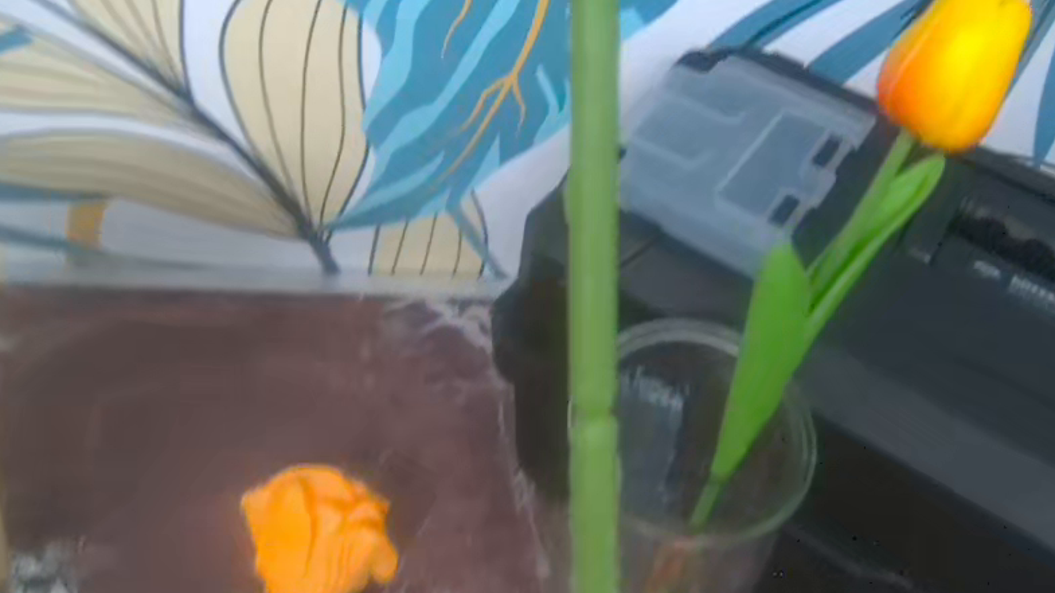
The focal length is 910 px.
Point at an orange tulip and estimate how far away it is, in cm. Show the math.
Pixel: (954, 63)
Edge pixels: (916, 23), (1005, 96)
Size in the image = sqrt((1005 - 916)^2 + (96 - 23)^2) = 115 px
True size ≈ 2.9 cm
Distance = focal length * true size / size in the image = 910 * 2.9 / 115 = 22.9 cm
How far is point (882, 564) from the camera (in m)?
0.350
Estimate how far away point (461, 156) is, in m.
0.564
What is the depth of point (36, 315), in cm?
54.2
